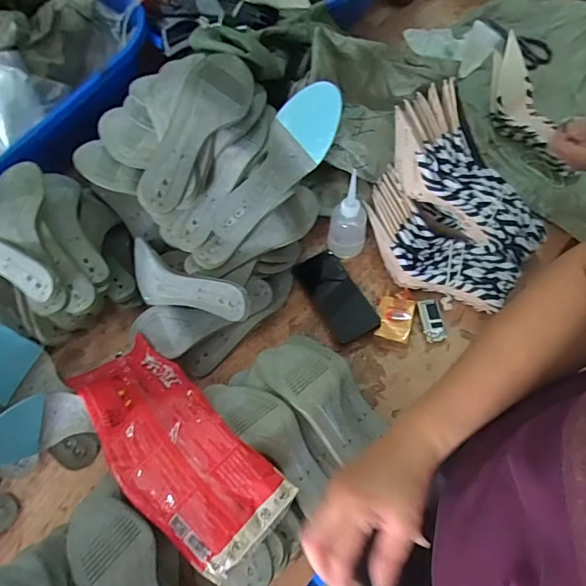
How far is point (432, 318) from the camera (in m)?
0.70
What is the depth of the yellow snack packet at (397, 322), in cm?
70.5
